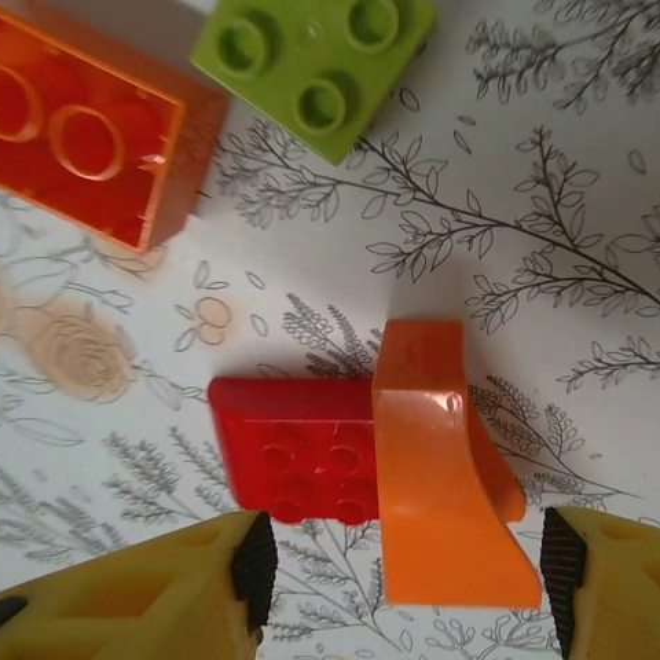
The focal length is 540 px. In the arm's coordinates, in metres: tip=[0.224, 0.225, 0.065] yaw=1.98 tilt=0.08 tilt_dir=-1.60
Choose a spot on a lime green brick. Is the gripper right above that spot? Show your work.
Lime green brick: at (314, 62)
Spot straight below the gripper: (415, 461)
Gap right in the picture ≈ -0.017 m
Gap up in the picture ≈ 0.076 m
Picture right, in the arm's axes = (cos(yaw), sin(yaw)) = (cos(1.98), sin(1.98)) = (-0.398, 0.917)
Picture up, in the arm's axes = (-sin(yaw), cos(yaw)) = (-0.917, -0.398)
Move = gap right · picture right + gap up · picture up = -0.017 · (-0.398, 0.917) + 0.076 · (-0.917, -0.398) = (-0.063, -0.046) m
Goal = tip + move = (0.224, 0.225) + (-0.063, -0.046) = (0.161, 0.179) m
Length of the move = √((-0.063)² + (-0.046)²) = 0.078 m
Lined up (within 0.02 m)? 0.078 ≥ 0.02, so no
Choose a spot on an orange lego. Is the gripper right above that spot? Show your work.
Orange lego: at (448, 494)
Spot straight below the gripper: (415, 461)
Gap right in the picture ≈ 0.007 m
Gap up in the picture ≈ -0.009 m
Picture right, in the arm's axes = (cos(yaw), sin(yaw)) = (cos(1.98), sin(1.98)) = (-0.398, 0.917)
Picture up, in the arm's axes = (-sin(yaw), cos(yaw)) = (-0.917, -0.398)
Move = gap right · picture right + gap up · picture up = 0.007 · (-0.398, 0.917) + (-0.009) · (-0.917, -0.398) = (0.005, 0.010) m
Goal = tip + move = (0.224, 0.225) + (0.005, 0.010) = (0.229, 0.235) m
Length of the move = √(0.005² + 0.010²) = 0.011 m
Lined up (within 0.02 m)? 0.011 < 0.02, so yes
